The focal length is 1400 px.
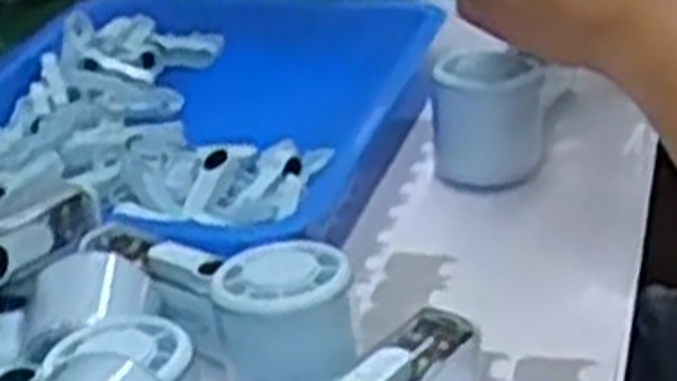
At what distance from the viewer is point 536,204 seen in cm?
70.5

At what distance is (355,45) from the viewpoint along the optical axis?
944mm

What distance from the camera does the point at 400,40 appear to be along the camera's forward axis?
0.930 metres

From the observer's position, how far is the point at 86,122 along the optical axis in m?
0.812

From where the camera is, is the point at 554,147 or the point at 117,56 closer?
the point at 554,147

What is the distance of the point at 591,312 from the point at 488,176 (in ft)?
0.456

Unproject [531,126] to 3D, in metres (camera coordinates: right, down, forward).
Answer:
(0.100, -0.033, 0.735)

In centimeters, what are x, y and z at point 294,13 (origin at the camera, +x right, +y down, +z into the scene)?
(-3.0, -11.9, 93.9)

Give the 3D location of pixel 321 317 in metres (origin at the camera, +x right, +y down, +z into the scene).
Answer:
(-0.007, 0.051, 0.558)

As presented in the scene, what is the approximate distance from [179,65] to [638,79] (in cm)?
38.4

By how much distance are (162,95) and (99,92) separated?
0.047 metres

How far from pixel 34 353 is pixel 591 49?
28.6cm

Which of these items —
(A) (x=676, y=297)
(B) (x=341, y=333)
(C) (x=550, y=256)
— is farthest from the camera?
(A) (x=676, y=297)

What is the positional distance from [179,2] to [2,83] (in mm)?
184

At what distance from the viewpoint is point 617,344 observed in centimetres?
58.9

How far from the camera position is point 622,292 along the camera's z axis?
2.085 feet

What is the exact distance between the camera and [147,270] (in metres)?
0.610

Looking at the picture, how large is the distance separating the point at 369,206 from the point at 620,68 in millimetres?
164

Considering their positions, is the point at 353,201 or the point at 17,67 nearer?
the point at 353,201

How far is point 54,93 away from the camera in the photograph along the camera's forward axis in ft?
2.833

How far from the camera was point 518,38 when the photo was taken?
2.264 ft

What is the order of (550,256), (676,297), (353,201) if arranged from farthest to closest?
1. (676,297)
2. (353,201)
3. (550,256)

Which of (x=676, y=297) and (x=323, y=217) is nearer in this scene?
(x=323, y=217)
